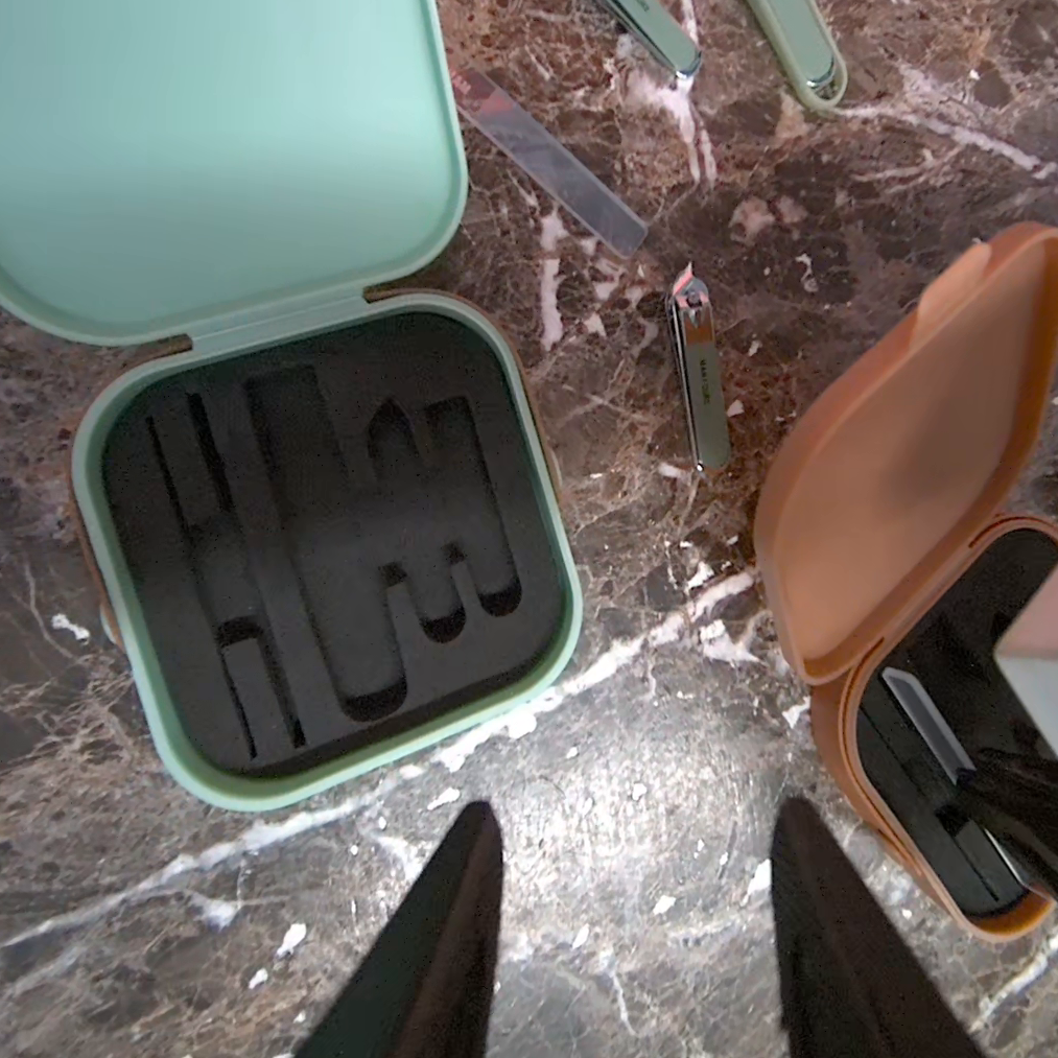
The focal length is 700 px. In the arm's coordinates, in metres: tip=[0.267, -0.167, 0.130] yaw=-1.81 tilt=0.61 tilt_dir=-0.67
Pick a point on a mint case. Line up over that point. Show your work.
Mint case: at (80, 47)
Going straight down, the gripper lands at: (526, 666)
Gap right in the picture ≈ -0.095 m
Gap up in the picture ≈ 0.126 m
Picture right, in the arm's axes = (cos(yaw), sin(yaw)) = (cos(-1.81), sin(-1.81)) = (-0.237, -0.972)
Picture up, in the arm's axes = (-sin(yaw), cos(yaw)) = (0.972, -0.237)
Move = gap right × picture right + gap up × picture up = -0.095 × (-0.237, -0.972) + 0.126 × (0.972, -0.237) = (0.145, 0.062) m
Target = tip + move = (0.267, -0.167) + (0.145, 0.062) = (0.412, -0.105) m
Length of the move = √(0.145² + 0.062²) = 0.158 m
Lined up to begin with (within 0.02 m)? 0.158 ≥ 0.02, so no
